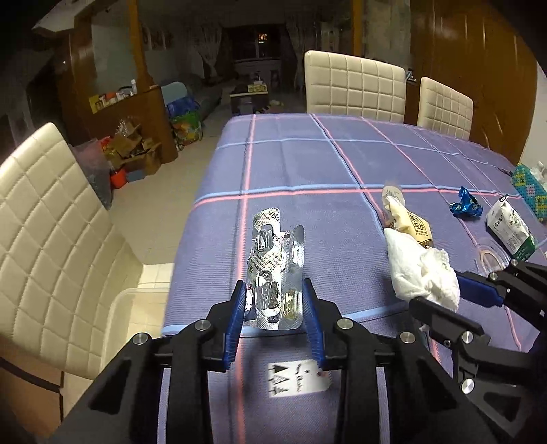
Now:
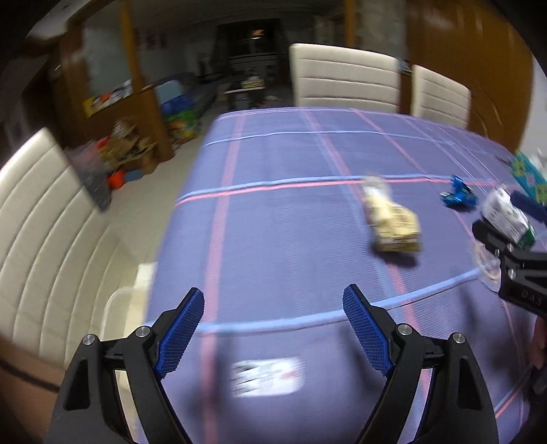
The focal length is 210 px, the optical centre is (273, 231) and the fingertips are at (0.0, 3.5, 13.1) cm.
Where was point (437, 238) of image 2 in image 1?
[446, 246]
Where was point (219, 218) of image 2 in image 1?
[243, 220]
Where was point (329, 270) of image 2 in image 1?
[351, 274]
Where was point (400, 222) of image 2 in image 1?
[418, 230]
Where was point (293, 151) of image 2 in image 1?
[309, 158]
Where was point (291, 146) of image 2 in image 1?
[307, 152]
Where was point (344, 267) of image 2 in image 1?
[365, 272]
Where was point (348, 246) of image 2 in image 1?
[368, 252]
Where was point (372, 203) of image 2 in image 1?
[393, 211]
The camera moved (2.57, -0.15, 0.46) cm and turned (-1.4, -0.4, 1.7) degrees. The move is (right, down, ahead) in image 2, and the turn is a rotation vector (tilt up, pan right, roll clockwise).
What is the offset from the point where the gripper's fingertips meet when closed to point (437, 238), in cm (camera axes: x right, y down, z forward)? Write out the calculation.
Same point in image 1: (446, 246)
Lens distortion: too large to triangulate
Depth ≈ 18.2 cm
Right of the camera ≈ 18.3 cm
Down from the camera ≈ 0.7 cm
From the fingertips = (right, down, depth) - fingertips = (18.3, 0.7, 18.2) - (0.0, 3.5, 13.1) = (18.3, -2.8, 5.1) cm
Between the fingers? no
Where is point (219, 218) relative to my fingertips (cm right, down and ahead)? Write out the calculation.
Same point in image 1: (243, 220)
Lens distortion: small
Corrected for the turn = (243, 220) rotated by (1.4, 0.4, -1.7) degrees = (244, 216)
Shift in x = 244 - 219 = 25 px
Pixels from centre = 244 - 273 = -29 px
Depth = (focal length * move right - pixels from centre * move ahead) / shift = (210 * 2.57 - (-29) * 0.46) / 25 = (539.7 - (-13.34)) / 25 = 553.04 / 25 = 22.1 cm
Right of the camera ≈ -5.8 cm
Down from the camera ≈ -1.5 cm
From the fingertips = (right, down, depth) - fingertips = (-5.8, -1.5, 22.1) - (0.0, 3.5, 13.1) = (-5.8, -5.0, 9.0) cm
Between the fingers? no
